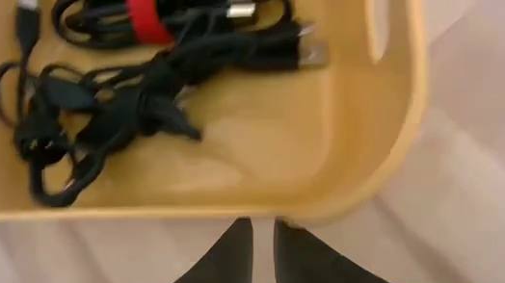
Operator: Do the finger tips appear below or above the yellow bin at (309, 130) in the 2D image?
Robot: below
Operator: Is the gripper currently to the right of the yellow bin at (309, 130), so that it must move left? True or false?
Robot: false
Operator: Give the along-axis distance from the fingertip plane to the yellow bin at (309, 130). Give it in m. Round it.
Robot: around 0.05m
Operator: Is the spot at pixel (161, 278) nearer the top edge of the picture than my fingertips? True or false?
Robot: false
